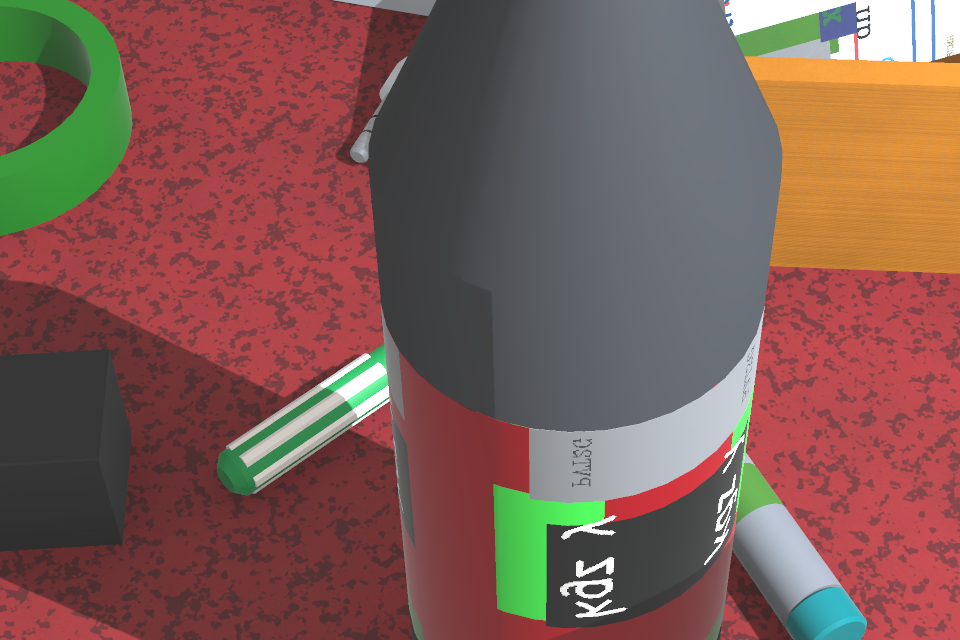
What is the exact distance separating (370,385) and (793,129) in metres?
0.140

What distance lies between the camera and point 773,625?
0.496 meters

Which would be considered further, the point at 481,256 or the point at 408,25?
the point at 408,25

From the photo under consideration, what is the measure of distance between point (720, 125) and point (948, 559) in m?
0.227

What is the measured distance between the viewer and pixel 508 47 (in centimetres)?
30.7

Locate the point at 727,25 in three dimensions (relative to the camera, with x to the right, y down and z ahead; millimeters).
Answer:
(43, -51, 328)

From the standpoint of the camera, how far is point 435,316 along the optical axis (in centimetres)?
34.1

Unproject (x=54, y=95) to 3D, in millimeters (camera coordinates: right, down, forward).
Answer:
(-144, -76, 641)

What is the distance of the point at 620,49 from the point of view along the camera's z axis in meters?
0.305

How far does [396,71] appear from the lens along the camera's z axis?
628mm

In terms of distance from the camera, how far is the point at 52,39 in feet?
2.097

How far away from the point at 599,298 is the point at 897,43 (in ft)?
0.927

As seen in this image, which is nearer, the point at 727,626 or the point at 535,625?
the point at 535,625

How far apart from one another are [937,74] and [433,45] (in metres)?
0.244

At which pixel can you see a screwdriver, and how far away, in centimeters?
(305, 425), 52.6 centimeters

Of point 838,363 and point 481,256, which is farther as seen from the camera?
point 838,363

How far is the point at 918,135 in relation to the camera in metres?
0.536

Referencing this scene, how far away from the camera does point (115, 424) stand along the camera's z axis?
517mm
